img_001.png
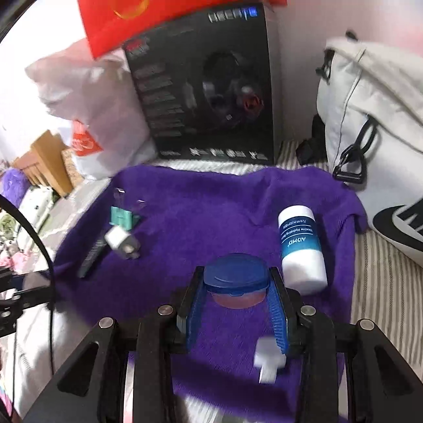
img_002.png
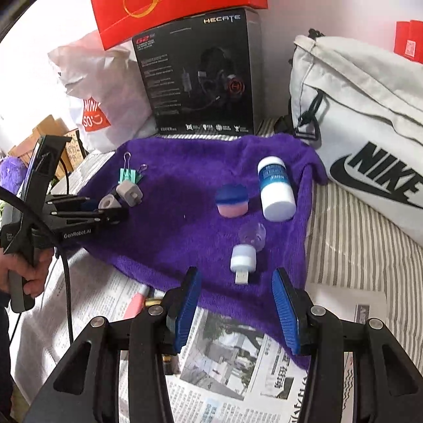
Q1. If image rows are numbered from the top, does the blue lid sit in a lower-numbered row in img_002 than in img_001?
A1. yes

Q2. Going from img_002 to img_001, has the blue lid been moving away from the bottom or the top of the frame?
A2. the top

